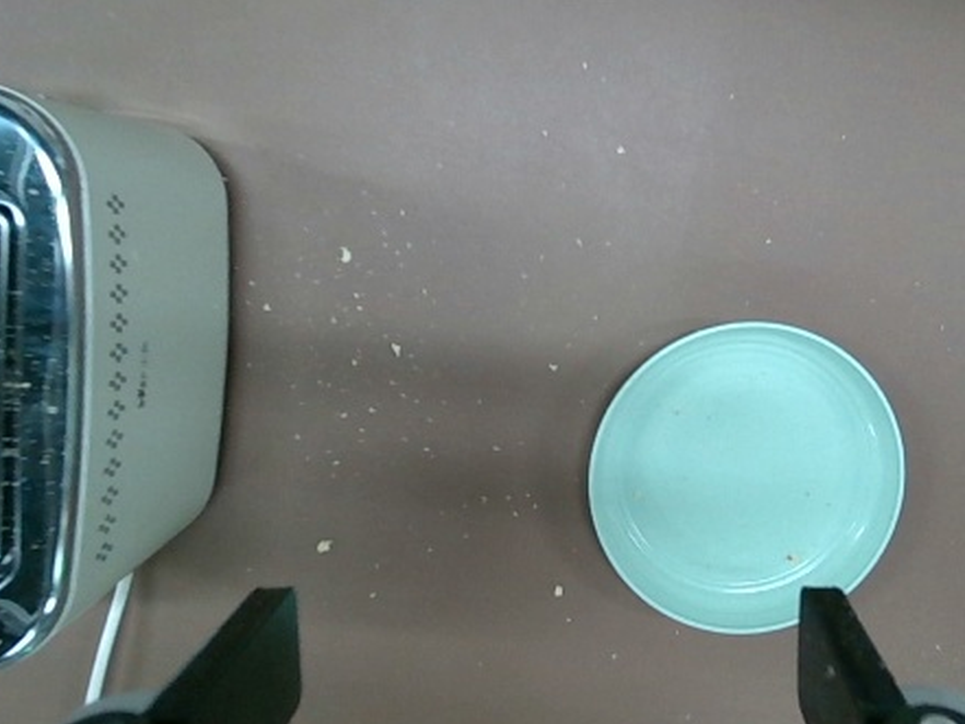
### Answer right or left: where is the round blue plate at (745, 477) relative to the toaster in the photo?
Right

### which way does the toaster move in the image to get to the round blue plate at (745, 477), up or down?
Down

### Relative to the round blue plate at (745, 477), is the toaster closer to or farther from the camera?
Closer

